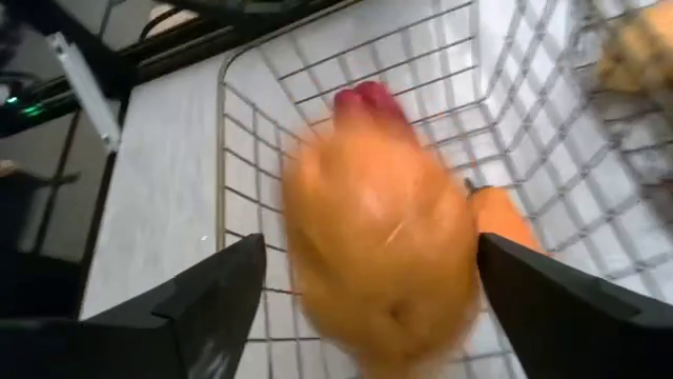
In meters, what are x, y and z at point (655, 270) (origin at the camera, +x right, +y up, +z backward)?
(0.209, -0.051, -0.223)

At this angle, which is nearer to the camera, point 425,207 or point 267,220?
point 425,207

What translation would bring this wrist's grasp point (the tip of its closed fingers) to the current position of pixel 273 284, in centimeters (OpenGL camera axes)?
(-6.9, -6.5, -19.8)

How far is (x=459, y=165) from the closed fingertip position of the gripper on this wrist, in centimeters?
21.2

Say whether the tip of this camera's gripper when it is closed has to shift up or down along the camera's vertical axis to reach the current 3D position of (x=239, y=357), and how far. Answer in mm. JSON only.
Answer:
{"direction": "down", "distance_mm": 24}

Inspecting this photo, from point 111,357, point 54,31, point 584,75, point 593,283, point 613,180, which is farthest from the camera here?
point 54,31

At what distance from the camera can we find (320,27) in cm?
43.0

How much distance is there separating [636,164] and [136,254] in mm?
474

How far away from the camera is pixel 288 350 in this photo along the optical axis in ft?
0.916

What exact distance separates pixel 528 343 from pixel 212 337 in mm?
74

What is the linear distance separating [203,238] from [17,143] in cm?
47.1

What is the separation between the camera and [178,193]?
1.289ft

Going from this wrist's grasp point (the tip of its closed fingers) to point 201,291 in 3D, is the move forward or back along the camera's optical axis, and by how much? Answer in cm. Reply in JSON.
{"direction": "back", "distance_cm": 4.1}

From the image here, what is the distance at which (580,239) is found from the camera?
24.3 cm

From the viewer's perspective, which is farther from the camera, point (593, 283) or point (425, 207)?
point (425, 207)

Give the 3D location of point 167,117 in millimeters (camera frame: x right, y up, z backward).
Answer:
(-232, 101, -458)

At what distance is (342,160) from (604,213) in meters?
0.241

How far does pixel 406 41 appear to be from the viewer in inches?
14.79

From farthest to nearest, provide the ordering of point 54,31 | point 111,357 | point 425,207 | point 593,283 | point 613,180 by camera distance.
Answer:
1. point 54,31
2. point 613,180
3. point 425,207
4. point 593,283
5. point 111,357

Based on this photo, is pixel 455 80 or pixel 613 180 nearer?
pixel 613 180

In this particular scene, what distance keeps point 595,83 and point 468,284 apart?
0.887 feet

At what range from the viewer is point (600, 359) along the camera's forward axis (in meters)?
0.062

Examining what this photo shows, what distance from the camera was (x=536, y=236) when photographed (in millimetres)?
253

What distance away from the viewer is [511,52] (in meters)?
0.327

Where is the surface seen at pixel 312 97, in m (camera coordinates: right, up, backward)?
(-0.029, 0.104, -0.374)

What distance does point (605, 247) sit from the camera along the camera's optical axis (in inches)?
9.31

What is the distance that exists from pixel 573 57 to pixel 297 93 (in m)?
0.277
